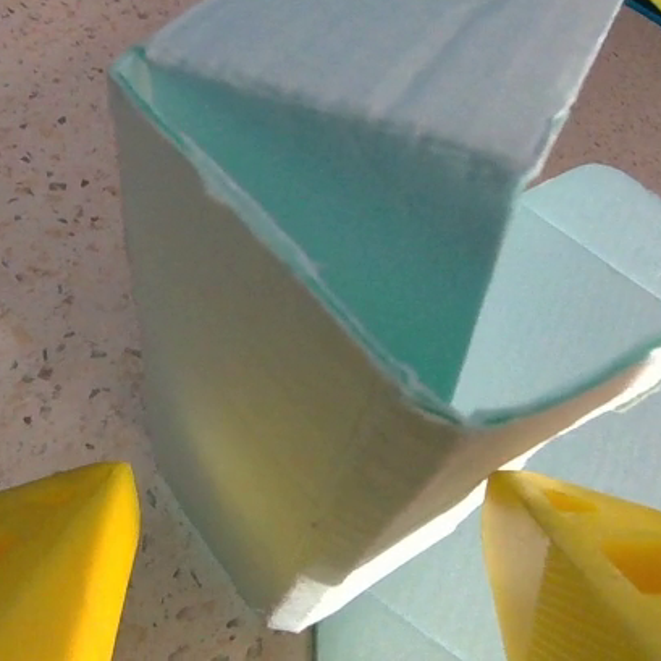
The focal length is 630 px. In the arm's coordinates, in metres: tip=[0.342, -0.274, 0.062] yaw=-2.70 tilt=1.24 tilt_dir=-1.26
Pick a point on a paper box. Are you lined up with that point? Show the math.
Paper box: pixel (254, 437)
Going straight down, the gripper lands at: (263, 549)
Offset right in the picture ≈ -0.014 m
Offset up in the picture ≈ 0.001 m
Picture right, in the arm's axes = (cos(yaw), sin(yaw)) = (cos(-2.70), sin(-2.70)) = (-0.904, -0.427)
Picture up, in the arm's axes = (-sin(yaw), cos(yaw)) = (0.427, -0.904)
Move = offset right × picture right + offset up × picture up = -0.014 × (-0.904, -0.427) + 0.001 × (0.427, -0.904) = (0.013, 0.005) m
Target = tip + move = (0.342, -0.274) + (0.013, 0.005) = (0.355, -0.269) m
Length of the move = √(0.013² + 0.005²) = 0.014 m
Lined up (within 0.02 m)? 0.014 < 0.02, so yes
